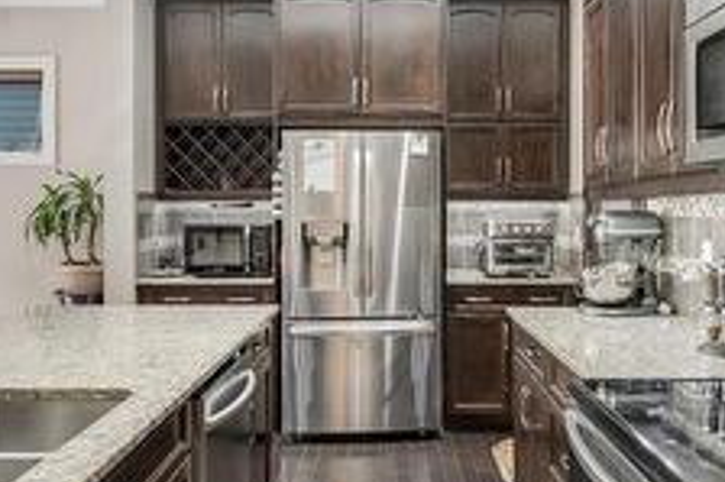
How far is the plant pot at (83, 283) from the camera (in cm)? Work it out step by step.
Endpoints: (56, 288), (104, 288)
Physical size ≈ 27.2 cm
Size in the image = 104 - 56 = 48 px
Focal length ≈ 840 px
Depth = focal length · physical size / size in the image = 840 · 27.2 / 48 = 476.0 cm
